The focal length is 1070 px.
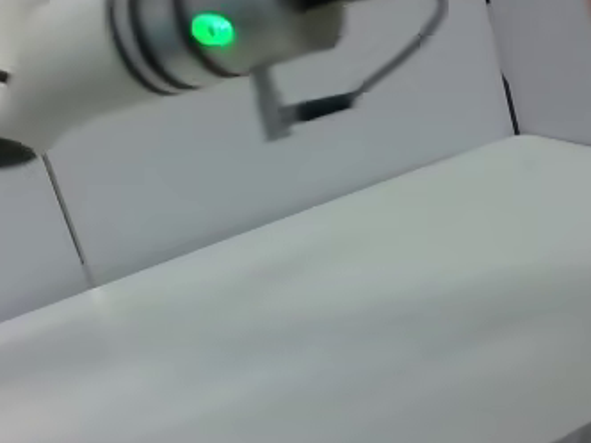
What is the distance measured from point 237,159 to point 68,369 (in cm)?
26.1

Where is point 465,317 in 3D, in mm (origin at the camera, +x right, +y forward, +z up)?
(98, 620, -56)

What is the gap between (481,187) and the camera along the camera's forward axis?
84.8 centimetres

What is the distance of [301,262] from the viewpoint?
797 millimetres

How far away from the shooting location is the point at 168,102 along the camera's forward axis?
0.879 meters

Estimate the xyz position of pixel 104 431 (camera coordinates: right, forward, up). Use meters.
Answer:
(-0.107, 0.606, -0.118)

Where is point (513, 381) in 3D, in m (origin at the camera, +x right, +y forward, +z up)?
(0.108, 0.530, -0.079)

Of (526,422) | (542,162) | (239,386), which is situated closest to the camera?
(526,422)

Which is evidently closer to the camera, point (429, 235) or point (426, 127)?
point (429, 235)

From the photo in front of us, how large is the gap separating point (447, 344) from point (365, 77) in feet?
1.249

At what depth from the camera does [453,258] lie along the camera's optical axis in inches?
28.13

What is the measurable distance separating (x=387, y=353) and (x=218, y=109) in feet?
1.162

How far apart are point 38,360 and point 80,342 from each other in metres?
0.031

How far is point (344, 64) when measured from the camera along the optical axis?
912 millimetres

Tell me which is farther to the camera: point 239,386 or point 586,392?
point 239,386

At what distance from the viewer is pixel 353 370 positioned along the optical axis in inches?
23.33

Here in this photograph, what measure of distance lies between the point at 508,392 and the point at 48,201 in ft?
1.543

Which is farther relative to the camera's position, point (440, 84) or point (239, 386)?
point (440, 84)

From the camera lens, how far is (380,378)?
0.574 meters

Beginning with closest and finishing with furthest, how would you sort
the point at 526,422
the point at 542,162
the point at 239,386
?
1. the point at 526,422
2. the point at 239,386
3. the point at 542,162

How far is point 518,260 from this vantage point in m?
0.682

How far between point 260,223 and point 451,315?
0.323m

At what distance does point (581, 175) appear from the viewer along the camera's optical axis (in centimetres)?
80.8
